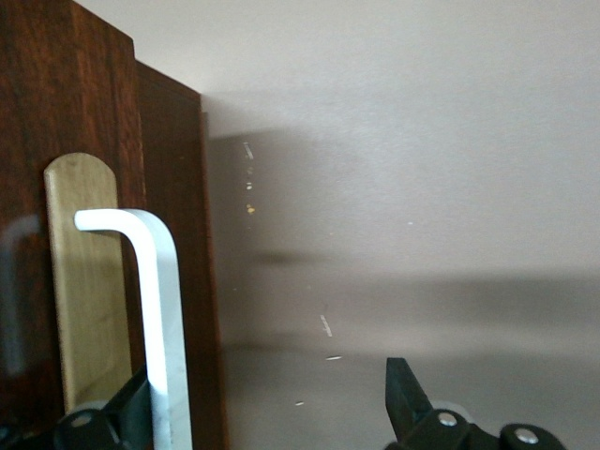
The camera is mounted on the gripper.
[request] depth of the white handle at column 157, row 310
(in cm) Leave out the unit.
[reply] 12.1
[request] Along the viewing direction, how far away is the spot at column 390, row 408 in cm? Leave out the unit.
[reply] 14.1
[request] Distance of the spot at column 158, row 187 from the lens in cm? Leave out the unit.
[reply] 22.4
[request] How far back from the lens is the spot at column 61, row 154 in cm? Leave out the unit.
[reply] 13.4
